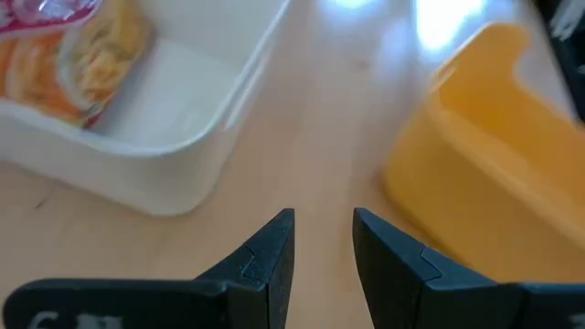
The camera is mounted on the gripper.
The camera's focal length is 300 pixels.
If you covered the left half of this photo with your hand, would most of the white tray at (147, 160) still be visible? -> no
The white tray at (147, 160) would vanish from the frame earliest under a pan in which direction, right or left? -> right
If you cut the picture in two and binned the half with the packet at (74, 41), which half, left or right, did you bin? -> left
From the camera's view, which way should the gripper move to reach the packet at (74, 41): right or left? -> left
